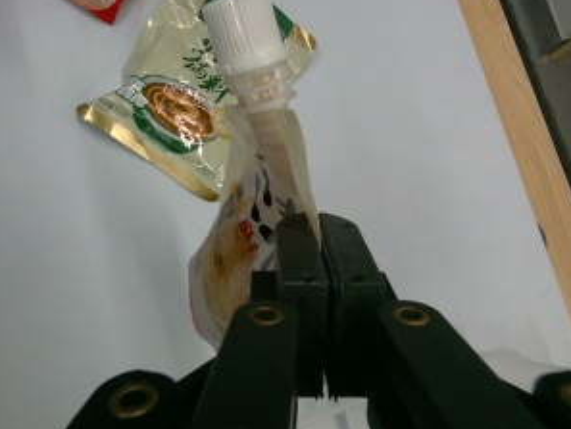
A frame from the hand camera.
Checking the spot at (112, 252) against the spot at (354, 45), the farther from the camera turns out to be the spot at (354, 45).
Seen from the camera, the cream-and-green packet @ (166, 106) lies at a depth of 31.8 centimetres.
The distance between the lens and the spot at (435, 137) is 41.1 centimetres.
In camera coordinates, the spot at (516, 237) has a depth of 41.1 centimetres.
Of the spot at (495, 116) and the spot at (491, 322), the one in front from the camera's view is the spot at (491, 322).
